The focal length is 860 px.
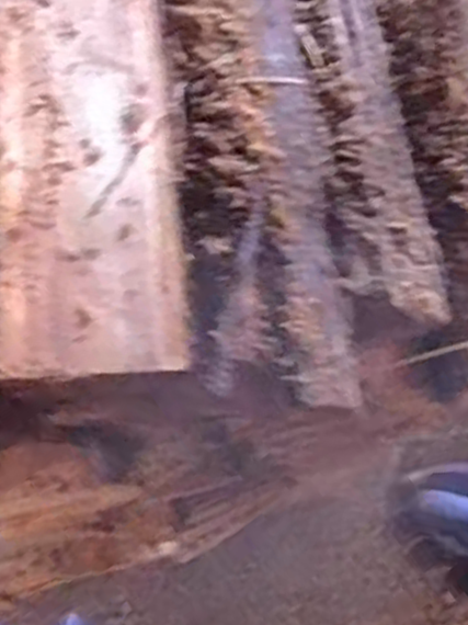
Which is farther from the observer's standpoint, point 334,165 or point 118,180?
point 334,165

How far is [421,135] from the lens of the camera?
2.892 feet

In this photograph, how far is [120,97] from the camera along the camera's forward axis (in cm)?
73.8

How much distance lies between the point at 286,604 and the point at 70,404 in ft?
2.54

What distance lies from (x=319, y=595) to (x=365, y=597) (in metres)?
0.07

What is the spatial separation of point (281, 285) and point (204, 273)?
0.205 feet

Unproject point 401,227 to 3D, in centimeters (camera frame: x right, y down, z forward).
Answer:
(15.4, -7.8, 77.5)

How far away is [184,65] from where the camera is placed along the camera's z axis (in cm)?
76.9

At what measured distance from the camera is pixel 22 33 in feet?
2.46

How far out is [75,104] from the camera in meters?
0.72

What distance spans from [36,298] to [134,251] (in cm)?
8.2

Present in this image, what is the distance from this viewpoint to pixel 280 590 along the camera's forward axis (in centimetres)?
130.9

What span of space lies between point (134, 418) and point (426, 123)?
443 millimetres

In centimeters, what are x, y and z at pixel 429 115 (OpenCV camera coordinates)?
(20.6, -20.8, 88.6)

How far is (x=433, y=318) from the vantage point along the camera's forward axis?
75.2 centimetres

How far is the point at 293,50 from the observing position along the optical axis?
83.7 centimetres

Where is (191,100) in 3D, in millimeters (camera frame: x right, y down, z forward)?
(-37, -187, 755)

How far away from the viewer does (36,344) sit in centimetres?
63.9

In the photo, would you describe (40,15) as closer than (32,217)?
No

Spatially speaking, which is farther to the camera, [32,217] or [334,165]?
[334,165]
